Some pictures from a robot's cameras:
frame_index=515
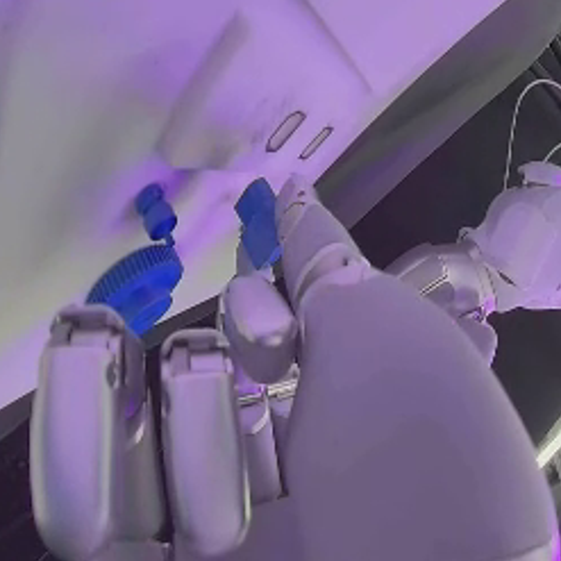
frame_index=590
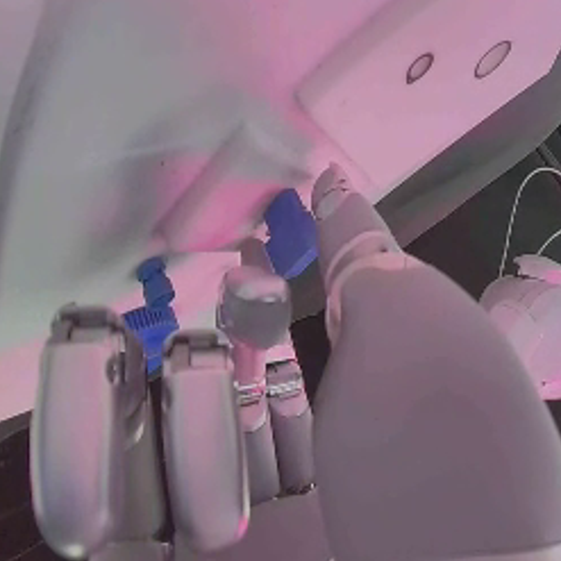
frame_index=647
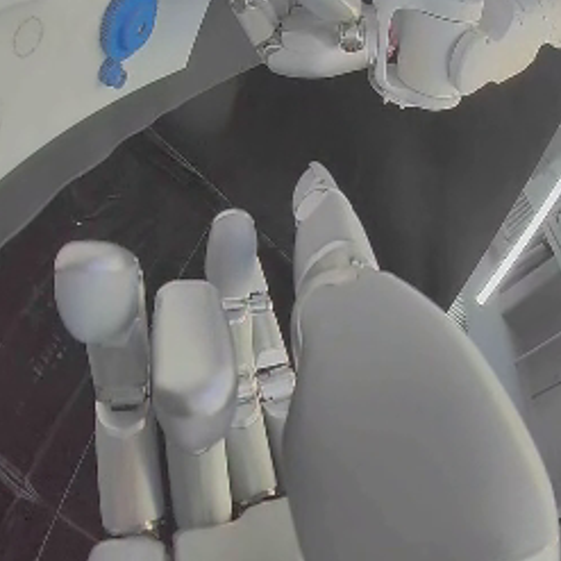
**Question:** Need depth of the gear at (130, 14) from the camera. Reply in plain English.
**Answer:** Measured from the camera, the gear at (130, 14) is 21.2 centimetres away.

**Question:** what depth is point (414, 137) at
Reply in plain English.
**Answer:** In this image, the depth of point (414, 137) is roughly 105.7 centimetres.

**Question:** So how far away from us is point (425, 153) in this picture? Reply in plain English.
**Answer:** From where the picture was taken, point (425, 153) is about 107.4 centimetres away.

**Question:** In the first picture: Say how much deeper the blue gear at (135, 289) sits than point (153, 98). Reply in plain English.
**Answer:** Compared with point (153, 98), the blue gear at (135, 289) is farther from the lens by 6.7 centimetres.

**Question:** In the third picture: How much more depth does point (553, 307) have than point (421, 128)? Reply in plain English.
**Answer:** The front-to-back separation from point (421, 128) back to point (553, 307) is 105.4 centimetres.

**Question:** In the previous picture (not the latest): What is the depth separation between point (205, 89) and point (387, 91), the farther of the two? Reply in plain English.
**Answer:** Depth-wise, point (387, 91) exceeds point (205, 89) by 2.8 centimetres.

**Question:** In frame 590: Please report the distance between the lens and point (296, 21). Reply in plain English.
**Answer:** Along the camera's viewing axis, point (296, 21) is 7.1 centimetres out.

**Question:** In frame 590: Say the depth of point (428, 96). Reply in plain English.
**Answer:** Point (428, 96) is at a depth of 12.1 centimetres.

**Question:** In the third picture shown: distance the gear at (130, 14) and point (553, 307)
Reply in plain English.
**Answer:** Between the gear at (130, 14) and point (553, 307), the distance is 326.6 centimetres.

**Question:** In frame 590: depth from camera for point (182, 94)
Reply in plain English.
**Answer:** Point (182, 94) sits 7.5 centimetres from the camera.

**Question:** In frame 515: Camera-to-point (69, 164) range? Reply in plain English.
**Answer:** Point (69, 164) appears at a camera distance of 8.4 centimetres.

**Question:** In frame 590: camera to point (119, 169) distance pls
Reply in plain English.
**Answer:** Along the camera's viewing axis, point (119, 169) is 8.2 centimetres out.

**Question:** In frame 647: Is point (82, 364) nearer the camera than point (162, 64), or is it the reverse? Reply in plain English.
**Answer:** The nearer to the camera, of point (82, 364) and point (162, 64), is point (162, 64).

